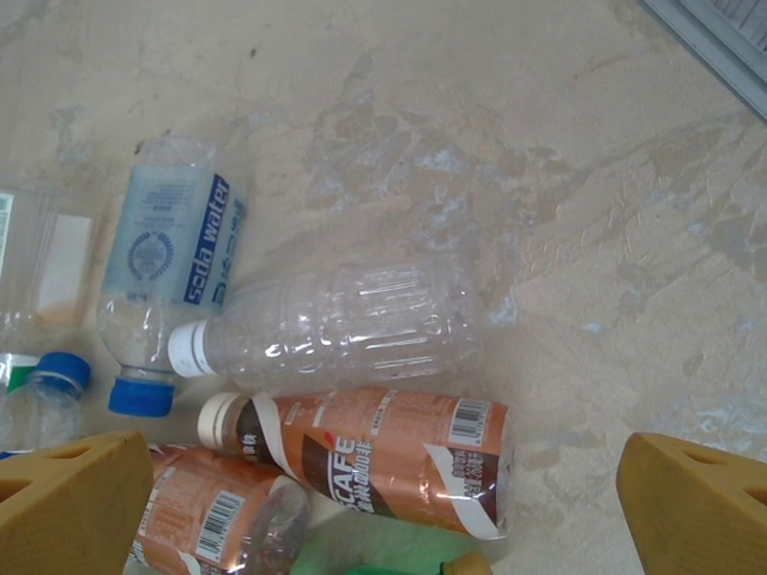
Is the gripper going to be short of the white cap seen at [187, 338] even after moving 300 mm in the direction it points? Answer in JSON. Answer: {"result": false}
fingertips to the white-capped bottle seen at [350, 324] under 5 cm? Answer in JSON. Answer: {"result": false}
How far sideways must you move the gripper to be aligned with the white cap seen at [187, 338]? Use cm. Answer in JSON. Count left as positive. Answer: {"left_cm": 10.5}
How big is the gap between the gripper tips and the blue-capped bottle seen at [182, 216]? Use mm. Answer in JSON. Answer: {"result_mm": 213}
